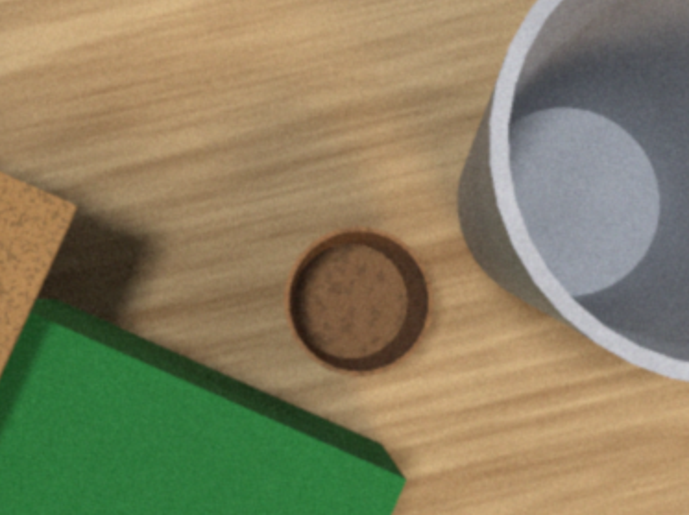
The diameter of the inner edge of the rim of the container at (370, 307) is 3.2 centimetres.
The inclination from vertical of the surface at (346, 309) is 90 degrees.
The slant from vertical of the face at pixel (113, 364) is 89 degrees.
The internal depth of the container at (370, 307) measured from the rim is 3.4 centimetres.
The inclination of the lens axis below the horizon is 86 degrees.
